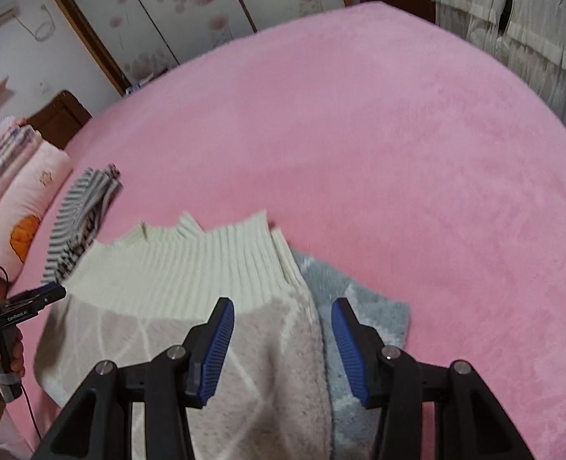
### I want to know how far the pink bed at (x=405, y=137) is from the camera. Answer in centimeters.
24.6 centimeters.

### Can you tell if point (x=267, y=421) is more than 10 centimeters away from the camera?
Yes.

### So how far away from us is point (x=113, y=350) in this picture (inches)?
8.1 inches.

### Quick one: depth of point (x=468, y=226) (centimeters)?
17.0 centimeters.

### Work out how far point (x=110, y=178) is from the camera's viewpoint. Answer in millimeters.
430 millimeters.

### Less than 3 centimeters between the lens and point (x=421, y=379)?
No.

